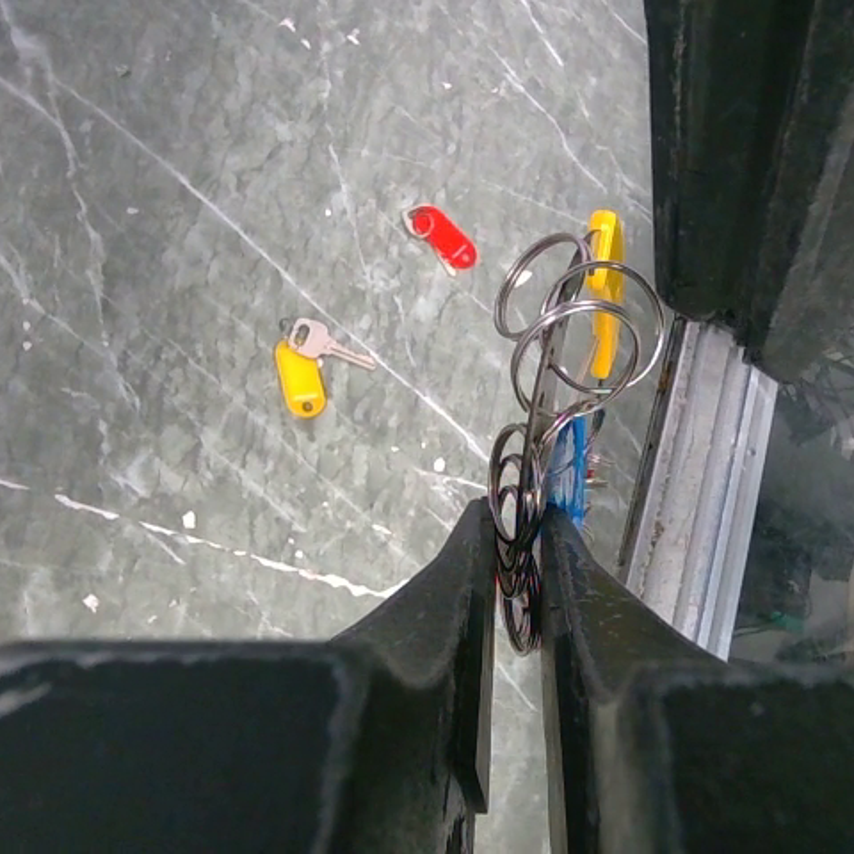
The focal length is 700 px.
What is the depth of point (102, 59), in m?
0.400
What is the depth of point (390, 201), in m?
0.451
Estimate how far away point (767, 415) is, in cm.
53.4
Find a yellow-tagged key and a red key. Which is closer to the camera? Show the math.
Yellow-tagged key: at (299, 378), depth ≈ 40.5 cm
Red key: at (442, 235), depth ≈ 45.8 cm
Depths: 40.5 < 45.8
Answer: yellow-tagged key
